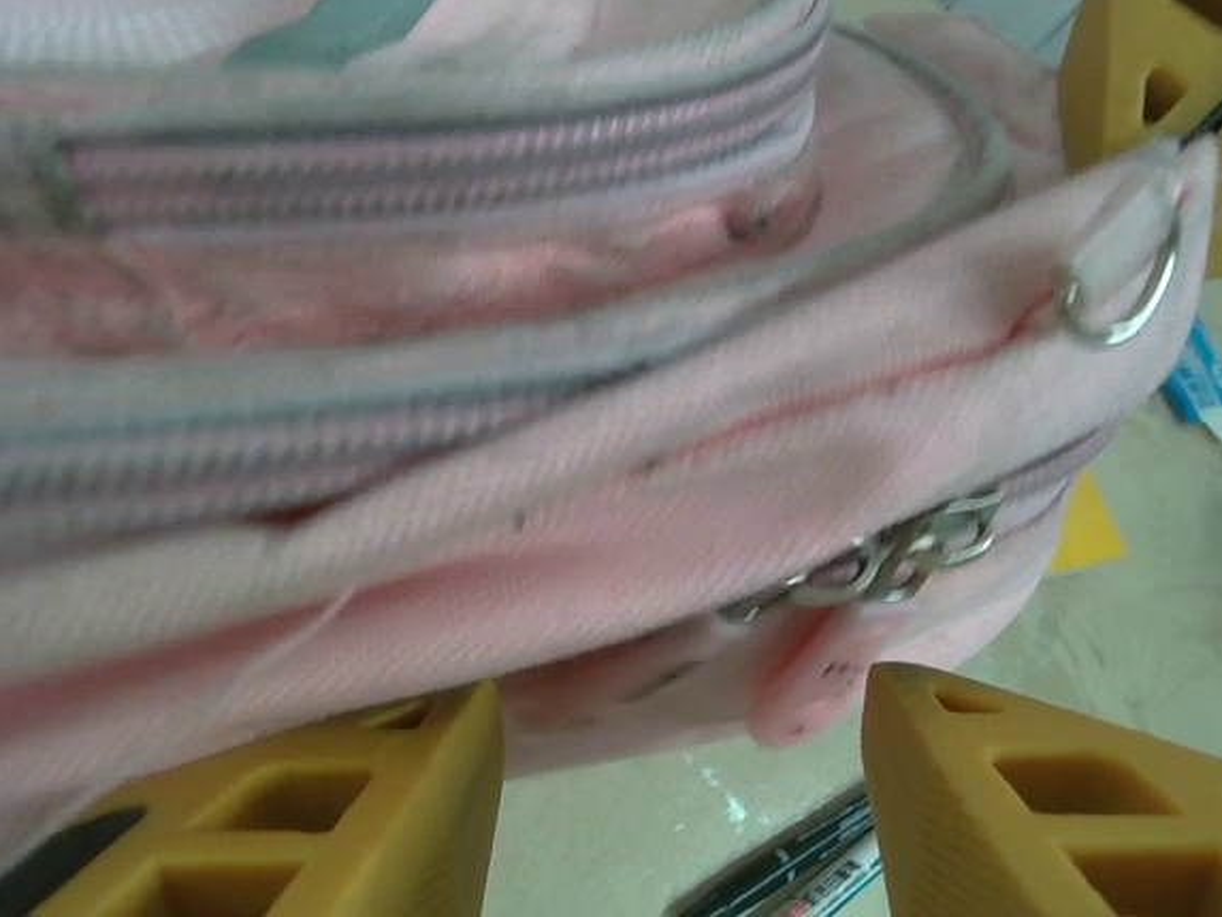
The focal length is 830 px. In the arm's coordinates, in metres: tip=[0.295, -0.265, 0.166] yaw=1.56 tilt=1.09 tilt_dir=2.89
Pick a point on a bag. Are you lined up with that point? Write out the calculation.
Bag: at (764, 457)
Where the gripper would land if lowered straight down: (420, 835)
Error right in the image ≈ -0.008 m, after correcting for the viewing angle (in raw pixels, the point is right of the landing spot)
Error up in the image ≈ 0.012 m
Image right, in the arm's axes = (cos(yaw), sin(yaw)) = (cos(1.56), sin(1.56)) = (0.011, 1.000)
Image up, in the arm's axes = (-sin(yaw), cos(yaw)) = (-1.000, 0.011)
Move = error right × image right + error up × image up = -0.008 × (0.011, 1.000) + 0.012 × (-1.000, 0.011) = (-0.012, -0.008) m
New position = tip + move = (0.295, -0.265) + (-0.012, -0.008) = (0.283, -0.273) m
Distance to move = √((-0.012)² + (-0.008)²) = 0.014 m
Lined up (within 0.02 m)? 0.014 < 0.02, so yes
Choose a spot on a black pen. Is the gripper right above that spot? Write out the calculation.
Black pen: at (792, 858)
Where the gripper would land if lowered straight down: (420, 835)
Error right in the image ≈ 0.106 m
Error up in the image ≈ -0.001 m
Image right, in the arm's axes = (cos(yaw), sin(yaw)) = (cos(1.56), sin(1.56)) = (0.011, 1.000)
Image up, in the arm's axes = (-sin(yaw), cos(yaw)) = (-1.000, 0.011)
Move = error right × image right + error up × image up = 0.106 × (0.011, 1.000) + (-0.001) × (-1.000, 0.011) = (0.002, 0.106) m
New position = tip + move = (0.295, -0.265) + (0.002, 0.106) = (0.297, -0.159) m
Distance to move = √(0.002² + 0.106²) = 0.106 m
Lined up (within 0.02 m)? 0.106 ≥ 0.02, so no
